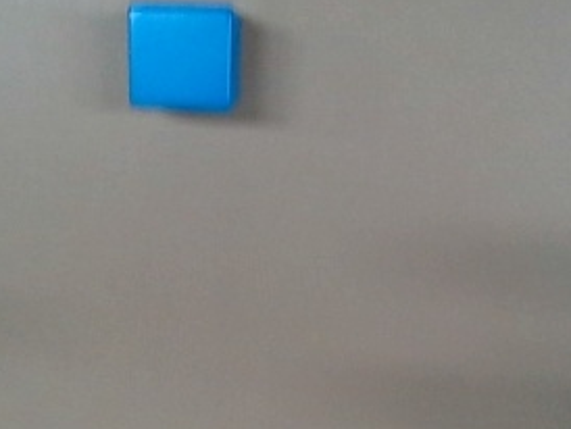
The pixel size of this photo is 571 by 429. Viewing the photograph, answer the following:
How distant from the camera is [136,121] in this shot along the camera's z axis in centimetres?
43.7

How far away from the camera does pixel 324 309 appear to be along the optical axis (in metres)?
0.453

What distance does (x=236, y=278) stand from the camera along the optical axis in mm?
451

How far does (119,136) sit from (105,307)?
9.7 centimetres

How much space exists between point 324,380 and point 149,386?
0.102 metres

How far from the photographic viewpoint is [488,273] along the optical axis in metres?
0.446

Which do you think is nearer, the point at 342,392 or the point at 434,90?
the point at 434,90

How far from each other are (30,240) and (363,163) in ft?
0.623

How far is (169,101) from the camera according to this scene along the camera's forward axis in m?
0.394

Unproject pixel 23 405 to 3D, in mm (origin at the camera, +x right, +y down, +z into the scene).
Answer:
(-154, 113, 471)

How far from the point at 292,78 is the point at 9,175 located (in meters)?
0.164

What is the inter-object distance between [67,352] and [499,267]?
25.0 centimetres

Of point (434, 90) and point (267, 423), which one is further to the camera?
point (267, 423)

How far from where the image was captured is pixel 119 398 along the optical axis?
0.468 m

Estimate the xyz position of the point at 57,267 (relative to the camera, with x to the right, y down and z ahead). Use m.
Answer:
(-0.128, 0.030, 0.454)

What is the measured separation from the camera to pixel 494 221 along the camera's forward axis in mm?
441

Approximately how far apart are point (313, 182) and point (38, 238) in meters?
0.156

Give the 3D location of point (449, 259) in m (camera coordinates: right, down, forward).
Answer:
(0.091, 0.025, 0.445)

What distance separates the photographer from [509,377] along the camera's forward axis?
0.457 meters

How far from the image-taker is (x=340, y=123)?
0.434 meters
